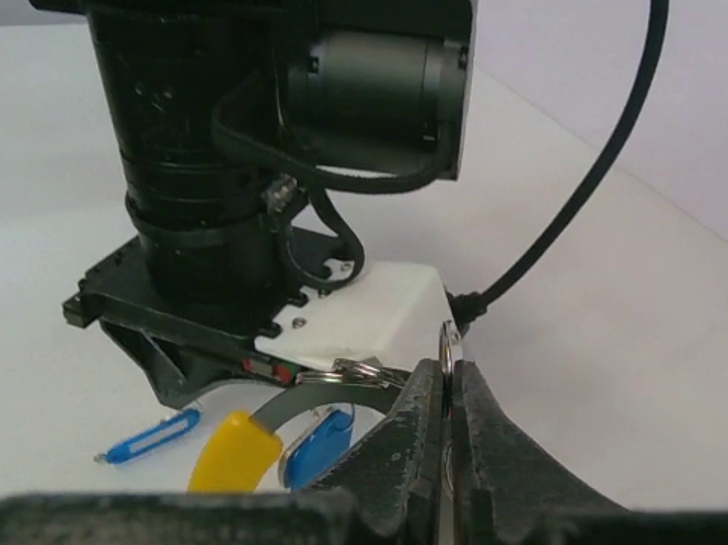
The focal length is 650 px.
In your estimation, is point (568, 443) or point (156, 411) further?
point (568, 443)

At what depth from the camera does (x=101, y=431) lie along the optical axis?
352 mm

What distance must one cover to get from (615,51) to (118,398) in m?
0.598

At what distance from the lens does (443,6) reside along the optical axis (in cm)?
18.2

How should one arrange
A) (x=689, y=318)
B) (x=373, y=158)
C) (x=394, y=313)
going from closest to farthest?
(x=373, y=158)
(x=394, y=313)
(x=689, y=318)

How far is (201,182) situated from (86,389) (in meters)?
0.200

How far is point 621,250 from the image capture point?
0.578 meters

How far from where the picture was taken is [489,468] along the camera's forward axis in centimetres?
8.2

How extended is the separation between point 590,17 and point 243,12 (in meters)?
0.614

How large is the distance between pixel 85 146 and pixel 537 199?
39.1cm

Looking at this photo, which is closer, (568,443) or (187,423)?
(187,423)

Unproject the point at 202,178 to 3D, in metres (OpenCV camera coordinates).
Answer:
(-0.051, -0.030, 0.219)

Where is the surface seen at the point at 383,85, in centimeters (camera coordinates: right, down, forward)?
(0.6, -5.4, 19.1)

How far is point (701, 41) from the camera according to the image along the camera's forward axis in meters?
0.606

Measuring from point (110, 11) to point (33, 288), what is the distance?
0.271 metres

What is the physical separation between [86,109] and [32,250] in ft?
0.609

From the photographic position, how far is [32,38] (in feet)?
2.146

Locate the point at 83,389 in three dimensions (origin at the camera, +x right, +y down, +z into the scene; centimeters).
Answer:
(-14.9, 6.4, 37.0)

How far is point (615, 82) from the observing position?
69.2 cm

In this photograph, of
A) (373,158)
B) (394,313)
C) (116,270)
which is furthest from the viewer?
(116,270)

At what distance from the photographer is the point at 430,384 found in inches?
4.78

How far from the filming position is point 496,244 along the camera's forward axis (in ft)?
1.798
